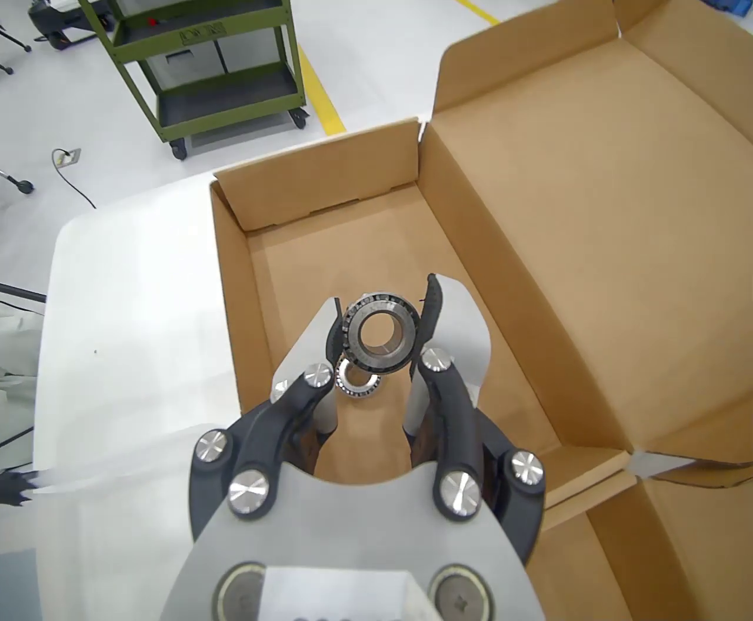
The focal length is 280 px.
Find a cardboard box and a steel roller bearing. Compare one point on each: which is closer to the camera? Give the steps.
Cardboard box: pixel (576, 177), depth ≈ 20.4 cm
Steel roller bearing: pixel (385, 359), depth ≈ 12.3 cm
Depths: 12.3 < 20.4
Closer to the camera: steel roller bearing
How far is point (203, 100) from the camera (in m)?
1.188
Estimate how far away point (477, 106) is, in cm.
25.1
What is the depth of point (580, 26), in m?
0.221
